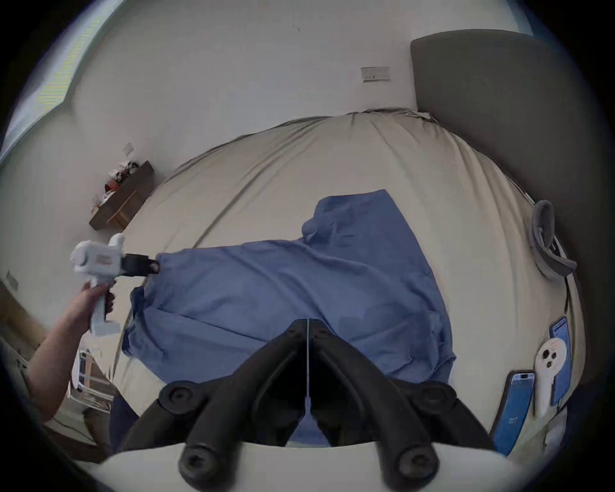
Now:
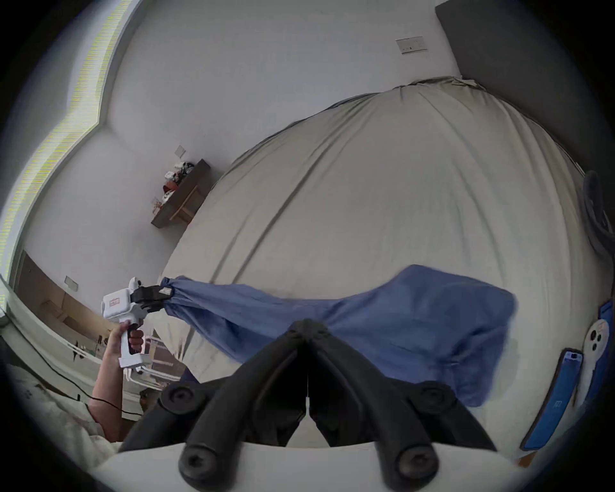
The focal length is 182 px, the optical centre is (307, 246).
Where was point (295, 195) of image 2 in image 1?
[226, 212]
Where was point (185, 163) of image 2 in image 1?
[130, 163]
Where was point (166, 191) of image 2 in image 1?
[107, 191]
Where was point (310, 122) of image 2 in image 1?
[258, 137]
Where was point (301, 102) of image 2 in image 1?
[254, 115]
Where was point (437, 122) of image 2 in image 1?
[381, 149]
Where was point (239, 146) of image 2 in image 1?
[185, 153]
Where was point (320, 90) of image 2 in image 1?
[275, 106]
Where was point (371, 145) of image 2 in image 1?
[310, 166]
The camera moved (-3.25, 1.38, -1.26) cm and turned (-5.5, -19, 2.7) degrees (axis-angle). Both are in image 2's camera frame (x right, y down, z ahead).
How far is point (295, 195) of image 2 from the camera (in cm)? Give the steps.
Same point in image 1: (226, 212)
Lens distortion: small
Corrected for the turn = (226, 212) rotated by (5.5, 19, -2.7) degrees = (288, 199)
Shift in x = 288 − 295 = -7 px, too small to triangulate
Depth by eye ≈ 52.9 cm
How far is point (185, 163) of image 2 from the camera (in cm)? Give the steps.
Same point in image 1: (130, 163)
Lens distortion: too large to triangulate
Depth by eye ≈ 154.6 cm
